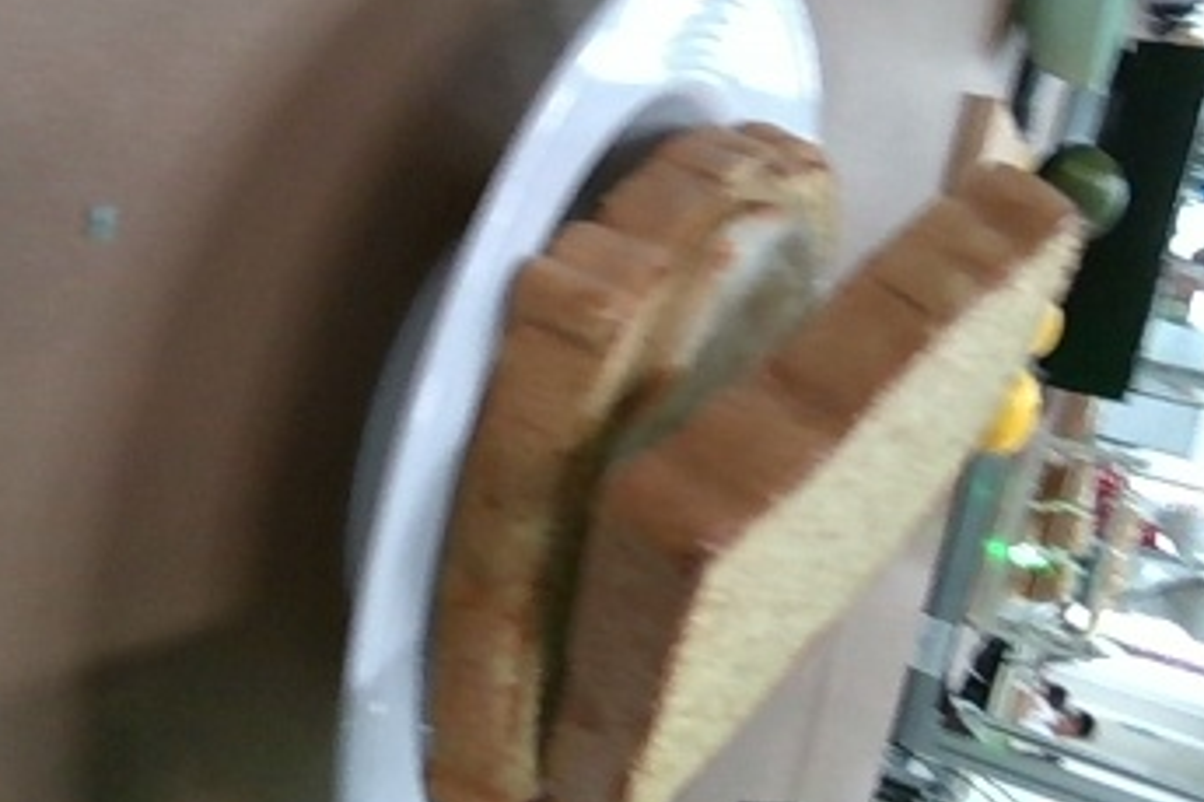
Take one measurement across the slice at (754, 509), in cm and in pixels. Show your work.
Actual size ≈ 13.8 cm
Endpoints: (546, 742), (1044, 187)
Apparent size = √((1044 − 546)² + (742 − 187)²) = 746 px
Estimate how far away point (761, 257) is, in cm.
25.2
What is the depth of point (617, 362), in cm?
21.0
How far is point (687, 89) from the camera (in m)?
0.260
